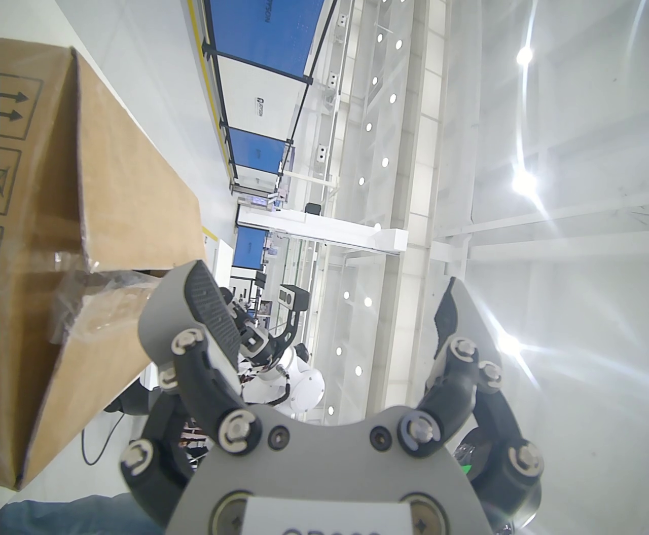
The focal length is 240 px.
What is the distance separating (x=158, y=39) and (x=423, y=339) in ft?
17.99

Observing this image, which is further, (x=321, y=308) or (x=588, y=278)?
(x=321, y=308)

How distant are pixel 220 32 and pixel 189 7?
40.1cm

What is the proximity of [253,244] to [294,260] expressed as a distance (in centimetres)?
123.4

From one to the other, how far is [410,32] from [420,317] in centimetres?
652.8

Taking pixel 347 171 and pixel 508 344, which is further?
pixel 347 171

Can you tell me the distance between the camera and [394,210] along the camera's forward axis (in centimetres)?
572.6

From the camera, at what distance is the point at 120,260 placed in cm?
14.5

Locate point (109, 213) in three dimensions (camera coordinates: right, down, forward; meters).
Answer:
(-0.129, -0.032, 0.135)

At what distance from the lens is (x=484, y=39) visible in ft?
13.44

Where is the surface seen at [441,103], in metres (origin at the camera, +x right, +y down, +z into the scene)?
(2.311, -3.478, 4.962)

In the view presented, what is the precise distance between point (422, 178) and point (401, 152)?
108.1 centimetres

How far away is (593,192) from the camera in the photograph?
270.6 centimetres

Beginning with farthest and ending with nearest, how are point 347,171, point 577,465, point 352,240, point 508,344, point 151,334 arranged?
point 347,171
point 352,240
point 508,344
point 577,465
point 151,334

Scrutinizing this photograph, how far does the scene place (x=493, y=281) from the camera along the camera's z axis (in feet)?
12.54

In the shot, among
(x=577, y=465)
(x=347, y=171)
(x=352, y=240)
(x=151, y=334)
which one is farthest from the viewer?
(x=347, y=171)

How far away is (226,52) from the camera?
2.46m

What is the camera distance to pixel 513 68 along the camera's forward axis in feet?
11.86

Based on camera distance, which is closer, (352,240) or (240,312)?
(240,312)

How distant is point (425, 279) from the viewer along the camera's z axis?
197.07 inches

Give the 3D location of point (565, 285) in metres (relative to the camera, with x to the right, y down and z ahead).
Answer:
(2.959, 0.229, 2.912)

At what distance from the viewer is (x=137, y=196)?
0.566ft

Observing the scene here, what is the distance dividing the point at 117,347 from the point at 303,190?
682.7cm
